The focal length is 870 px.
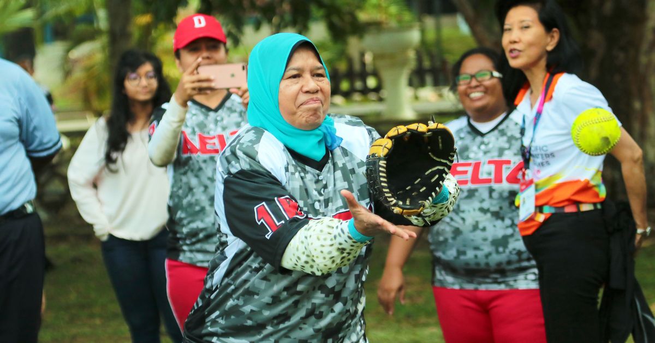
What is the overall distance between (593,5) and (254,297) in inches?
278

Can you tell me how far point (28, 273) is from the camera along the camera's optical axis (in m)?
4.32

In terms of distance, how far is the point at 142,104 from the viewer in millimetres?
5246

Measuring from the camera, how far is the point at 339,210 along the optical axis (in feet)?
9.53

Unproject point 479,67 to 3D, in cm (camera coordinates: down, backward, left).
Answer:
(-54, -459, -80)

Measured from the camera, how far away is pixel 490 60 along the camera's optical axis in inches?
182

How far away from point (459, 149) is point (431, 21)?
24.1 meters

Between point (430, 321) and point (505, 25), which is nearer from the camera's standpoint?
point (505, 25)

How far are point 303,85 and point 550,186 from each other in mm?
1684

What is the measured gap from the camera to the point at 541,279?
13.5 feet

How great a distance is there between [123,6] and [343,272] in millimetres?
7847

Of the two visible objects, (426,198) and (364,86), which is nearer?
(426,198)

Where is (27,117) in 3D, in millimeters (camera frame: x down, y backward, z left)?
(-275, -4465, 1536)

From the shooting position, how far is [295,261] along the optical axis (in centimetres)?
256

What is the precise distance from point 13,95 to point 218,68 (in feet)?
3.36

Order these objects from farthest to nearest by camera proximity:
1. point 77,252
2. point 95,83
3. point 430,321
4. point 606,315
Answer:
point 95,83
point 77,252
point 430,321
point 606,315

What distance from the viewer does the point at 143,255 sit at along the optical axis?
509 cm

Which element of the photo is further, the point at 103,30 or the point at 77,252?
the point at 103,30

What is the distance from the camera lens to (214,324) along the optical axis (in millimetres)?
3010

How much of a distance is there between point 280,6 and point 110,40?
2153 mm

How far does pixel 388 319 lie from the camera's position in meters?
7.21

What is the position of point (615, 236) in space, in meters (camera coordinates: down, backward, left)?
(0.30, -4.06, -1.34)

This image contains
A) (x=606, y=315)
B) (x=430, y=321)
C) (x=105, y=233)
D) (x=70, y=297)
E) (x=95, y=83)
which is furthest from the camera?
(x=95, y=83)
